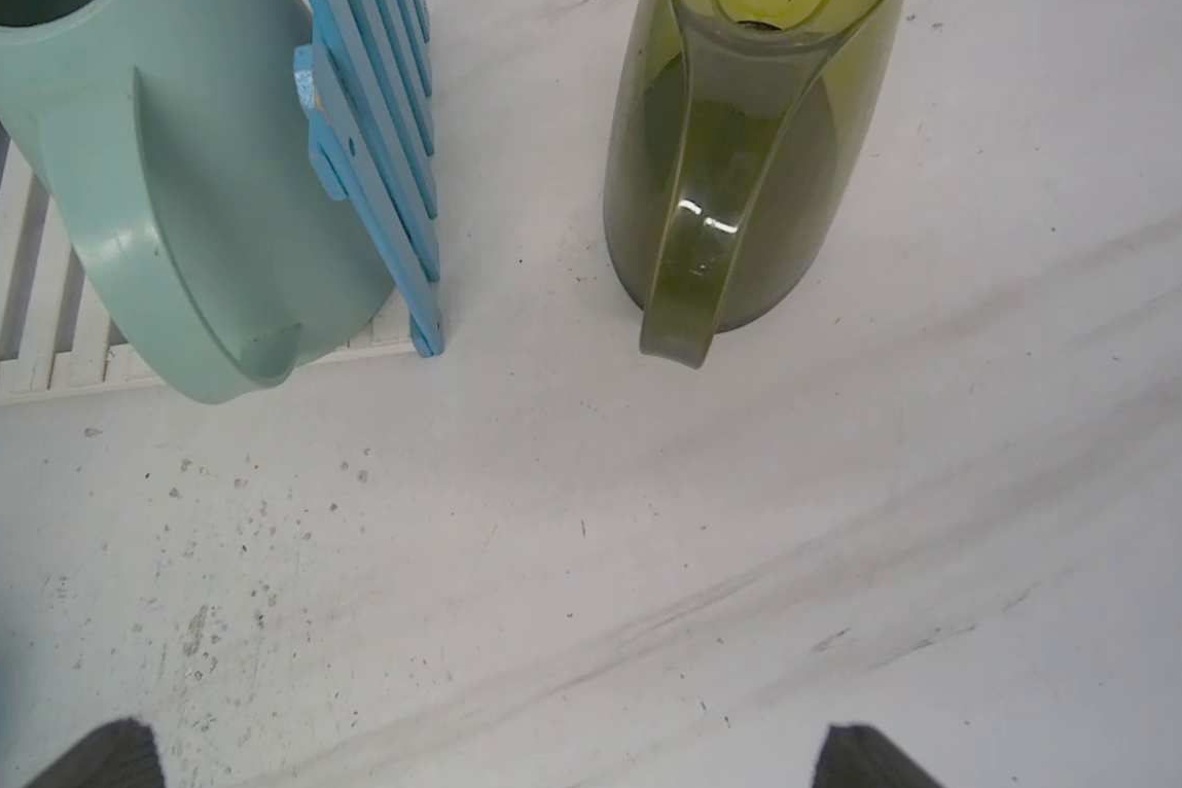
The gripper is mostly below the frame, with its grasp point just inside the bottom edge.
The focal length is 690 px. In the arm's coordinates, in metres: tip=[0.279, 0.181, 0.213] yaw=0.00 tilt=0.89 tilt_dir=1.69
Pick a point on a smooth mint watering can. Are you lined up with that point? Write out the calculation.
Smooth mint watering can: pixel (119, 12)
Where the gripper would land if it went straight down: (573, 720)
Offset right in the picture ~ -0.108 m
Offset up in the picture ~ 0.167 m
Picture right, in the arm's axes = (cos(yaw), sin(yaw)) = (cos(0.00), sin(0.00)) = (1.000, 0.000)
Picture up, in the arm's axes = (-sin(yaw), cos(yaw)) = (0.000, 1.000)
Move = offset right * picture right + offset up * picture up = -0.108 * (1.000, 0.000) + 0.167 * (0.000, 1.000) = (-0.108, 0.167) m
Goal = tip + move = (0.279, 0.181) + (-0.108, 0.167) = (0.171, 0.348) m
Distance to move = sqrt((-0.108)**2 + 0.167**2) = 0.199 m
Lined up (within 0.02 m)? 0.199 >= 0.02, so no
